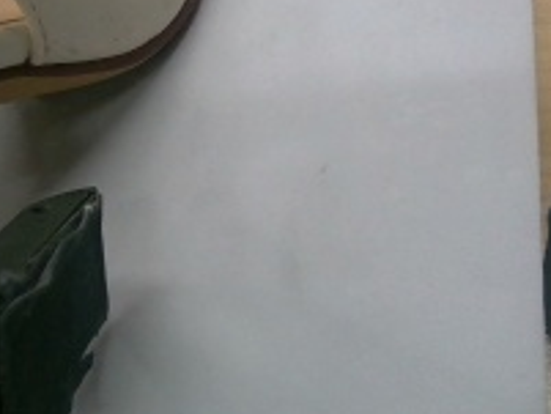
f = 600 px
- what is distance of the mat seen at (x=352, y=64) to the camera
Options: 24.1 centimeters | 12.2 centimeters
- 12.2 centimeters
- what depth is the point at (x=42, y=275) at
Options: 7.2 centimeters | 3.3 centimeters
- 7.2 centimeters
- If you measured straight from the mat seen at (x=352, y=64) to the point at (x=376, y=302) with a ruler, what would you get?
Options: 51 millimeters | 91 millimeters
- 51 millimeters
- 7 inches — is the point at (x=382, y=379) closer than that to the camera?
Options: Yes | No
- Yes
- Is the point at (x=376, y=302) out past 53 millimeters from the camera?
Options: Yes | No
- Yes
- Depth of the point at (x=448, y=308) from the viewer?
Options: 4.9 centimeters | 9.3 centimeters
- 9.3 centimeters
